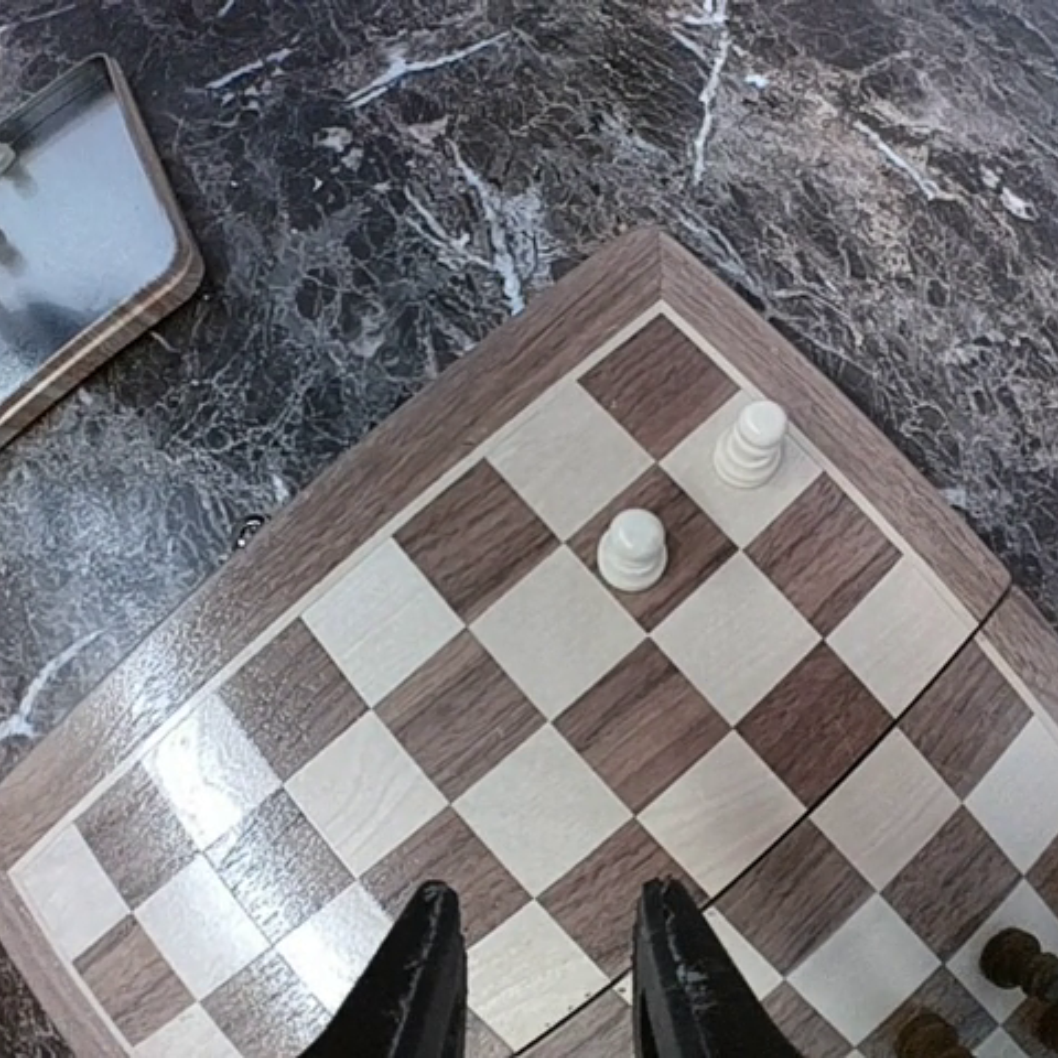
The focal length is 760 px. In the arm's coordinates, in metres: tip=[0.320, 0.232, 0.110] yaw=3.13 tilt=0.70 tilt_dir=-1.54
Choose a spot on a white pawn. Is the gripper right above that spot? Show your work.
White pawn: pixel (750, 450)
Where the gripper would land: (560, 837)
Error right in the image ≈ 0.043 m
Error up in the image ≈ 0.085 m
Image right, in the arm's axes = (cos(yaw), sin(yaw)) = (cos(3.13), sin(3.13)) = (-1.000, 0.012)
Image up, in the arm's axes = (-sin(yaw), cos(yaw)) = (-0.012, -1.000)
Move = error right · image right + error up · image up = 0.043 · (-1.000, 0.012) + 0.085 · (-0.012, -1.000) = (-0.044, -0.084) m
Target = tip + move = (0.320, 0.232) + (-0.044, -0.084) = (0.276, 0.148) m
Distance to move = √((-0.044)² + (-0.084)²) = 0.095 m
Lined up (within 0.02 m)? 0.095 ≥ 0.02, so no
